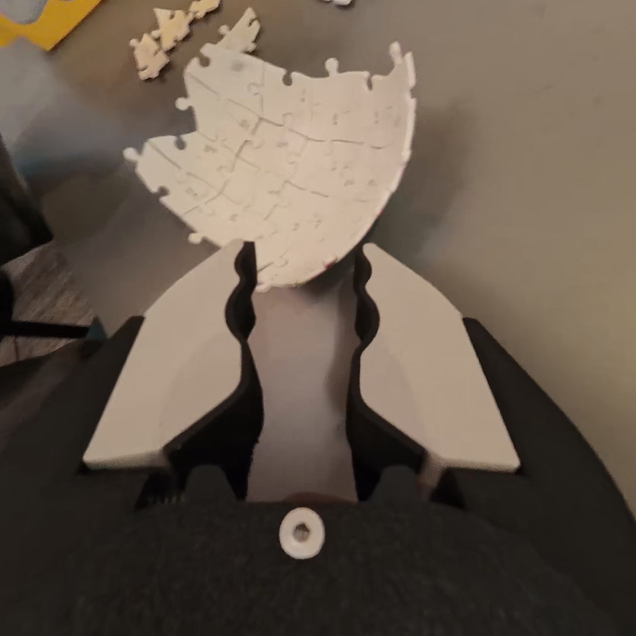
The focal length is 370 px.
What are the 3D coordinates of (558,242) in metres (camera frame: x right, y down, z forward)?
(0.095, -0.031, 0.147)

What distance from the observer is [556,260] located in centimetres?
14.7

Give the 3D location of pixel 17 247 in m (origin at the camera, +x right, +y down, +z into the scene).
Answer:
(-0.210, -0.051, 0.248)

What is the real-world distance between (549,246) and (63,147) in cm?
33.4

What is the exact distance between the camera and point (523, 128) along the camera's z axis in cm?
15.4

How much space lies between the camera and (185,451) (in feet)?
0.213

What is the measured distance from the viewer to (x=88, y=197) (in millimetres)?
252

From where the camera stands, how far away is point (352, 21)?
18.9 cm

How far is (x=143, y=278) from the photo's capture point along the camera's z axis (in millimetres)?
224

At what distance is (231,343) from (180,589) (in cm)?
4.5

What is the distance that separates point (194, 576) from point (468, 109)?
7.56 inches

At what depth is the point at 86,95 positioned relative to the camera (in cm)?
26.8

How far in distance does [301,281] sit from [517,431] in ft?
0.300

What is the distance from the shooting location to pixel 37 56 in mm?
302

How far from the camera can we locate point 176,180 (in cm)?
17.4

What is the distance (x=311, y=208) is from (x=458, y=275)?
2.82 inches

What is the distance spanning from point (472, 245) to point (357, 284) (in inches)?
2.69

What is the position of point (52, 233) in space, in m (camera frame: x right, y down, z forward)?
(-0.197, -0.064, 0.262)
